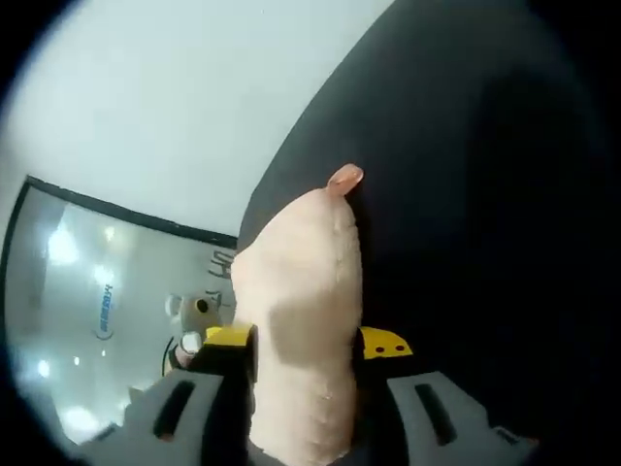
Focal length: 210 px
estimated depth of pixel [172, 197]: 587 mm.
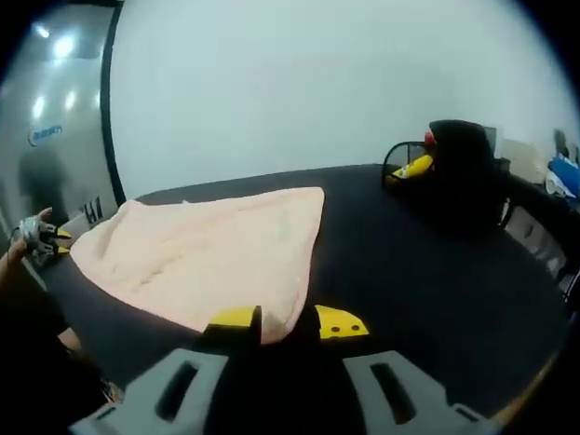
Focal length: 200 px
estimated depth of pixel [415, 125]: 507 mm.
